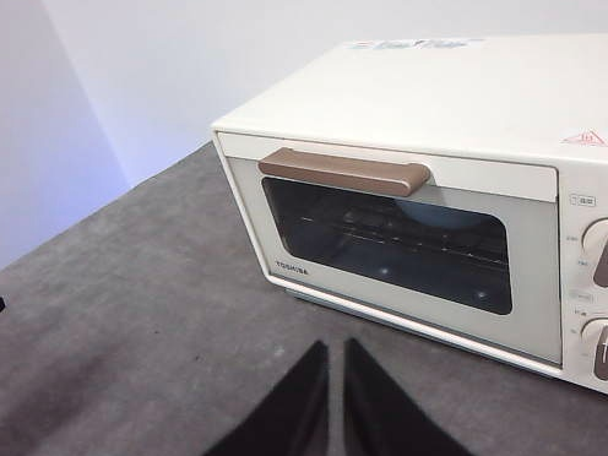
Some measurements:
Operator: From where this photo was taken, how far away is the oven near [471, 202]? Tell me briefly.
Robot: 35 centimeters, roughly.
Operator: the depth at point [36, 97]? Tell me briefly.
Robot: The camera is 118 centimeters from point [36, 97].
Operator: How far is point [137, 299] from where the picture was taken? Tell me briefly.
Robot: The camera is 64 centimeters from point [137, 299].
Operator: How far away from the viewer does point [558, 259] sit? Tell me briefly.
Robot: I'd estimate 33 centimeters.
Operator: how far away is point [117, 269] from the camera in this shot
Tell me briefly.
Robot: Looks like 71 centimeters.
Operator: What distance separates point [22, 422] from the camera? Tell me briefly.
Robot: Roughly 53 centimeters.
